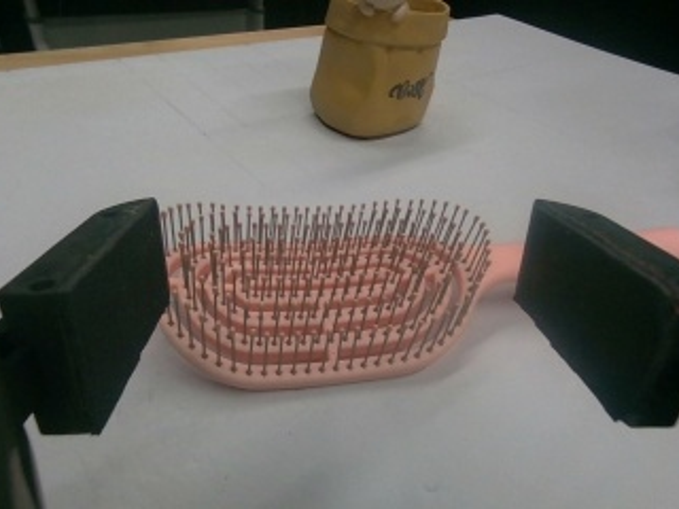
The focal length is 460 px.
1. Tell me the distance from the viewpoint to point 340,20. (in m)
About 0.271 m
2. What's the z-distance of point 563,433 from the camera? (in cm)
About 15.5 cm
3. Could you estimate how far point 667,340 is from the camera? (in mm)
About 71 mm
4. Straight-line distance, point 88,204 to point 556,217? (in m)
About 0.202 m
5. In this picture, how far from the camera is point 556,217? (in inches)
About 3.7 in
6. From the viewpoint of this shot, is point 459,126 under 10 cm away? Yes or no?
No
